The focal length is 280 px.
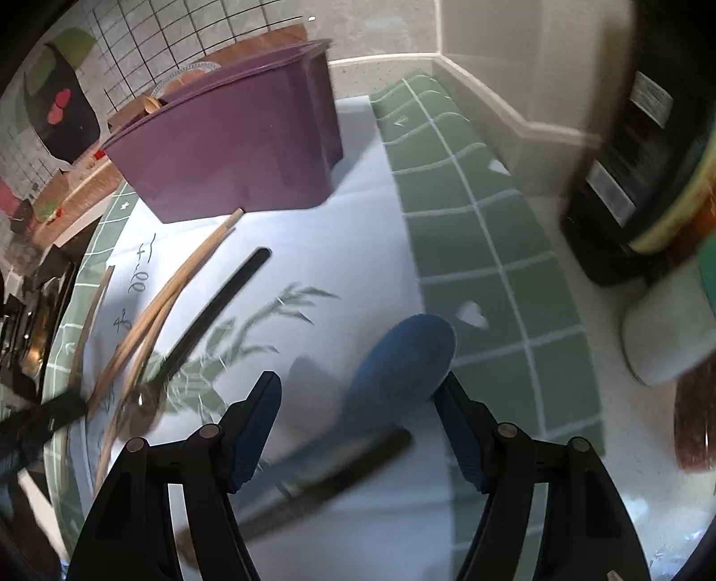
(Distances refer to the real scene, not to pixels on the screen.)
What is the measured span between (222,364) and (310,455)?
72 millimetres

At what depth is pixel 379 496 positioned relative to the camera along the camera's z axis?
99 millimetres

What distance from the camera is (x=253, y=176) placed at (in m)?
0.16

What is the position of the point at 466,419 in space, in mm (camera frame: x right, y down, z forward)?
(34, 36, 76)

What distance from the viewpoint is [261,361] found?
141mm

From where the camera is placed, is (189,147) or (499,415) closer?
(499,415)

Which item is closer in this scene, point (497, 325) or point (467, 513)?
point (467, 513)

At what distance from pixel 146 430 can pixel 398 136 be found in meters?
0.30

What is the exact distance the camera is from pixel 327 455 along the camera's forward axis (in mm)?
112

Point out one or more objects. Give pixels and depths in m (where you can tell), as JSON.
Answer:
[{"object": "dark sauce bottle", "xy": [645, 170]}, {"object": "black-handled utensil", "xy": [331, 483], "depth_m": 0.104}, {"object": "blue spoon", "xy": [398, 362]}]

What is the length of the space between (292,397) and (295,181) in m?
0.13

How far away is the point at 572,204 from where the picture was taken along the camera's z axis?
131mm

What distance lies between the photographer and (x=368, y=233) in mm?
167

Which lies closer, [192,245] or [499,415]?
[499,415]

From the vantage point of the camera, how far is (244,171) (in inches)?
6.14

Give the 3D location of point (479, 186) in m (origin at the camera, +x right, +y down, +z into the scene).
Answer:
(0.082, -0.078, 0.159)

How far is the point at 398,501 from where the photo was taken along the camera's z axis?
0.10m

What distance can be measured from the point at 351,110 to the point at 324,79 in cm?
13.3
